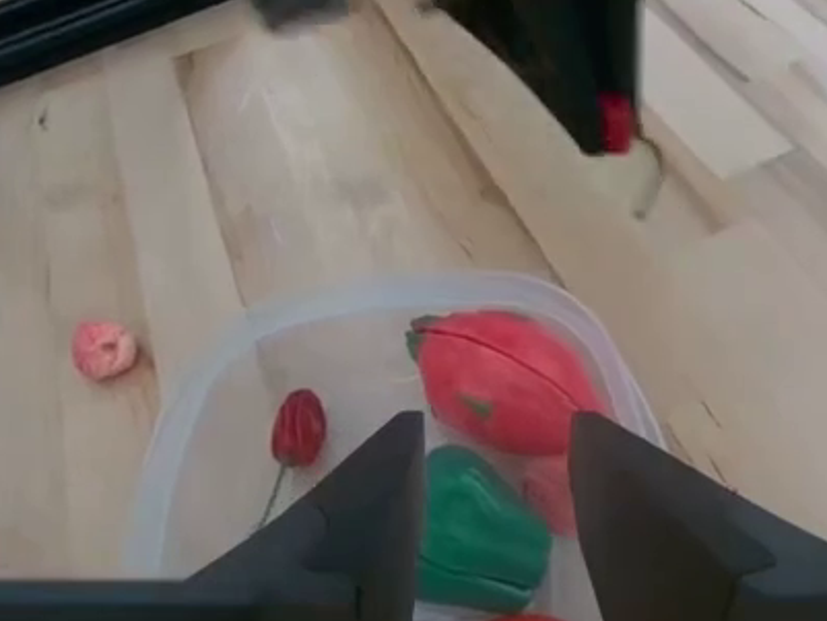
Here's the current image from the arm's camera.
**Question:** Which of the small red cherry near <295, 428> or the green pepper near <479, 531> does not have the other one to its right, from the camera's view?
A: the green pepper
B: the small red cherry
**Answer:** A

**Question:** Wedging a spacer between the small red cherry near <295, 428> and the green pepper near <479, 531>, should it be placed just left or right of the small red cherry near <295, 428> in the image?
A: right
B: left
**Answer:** A

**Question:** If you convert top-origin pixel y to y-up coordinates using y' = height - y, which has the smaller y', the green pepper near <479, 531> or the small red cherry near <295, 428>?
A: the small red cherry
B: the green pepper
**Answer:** B

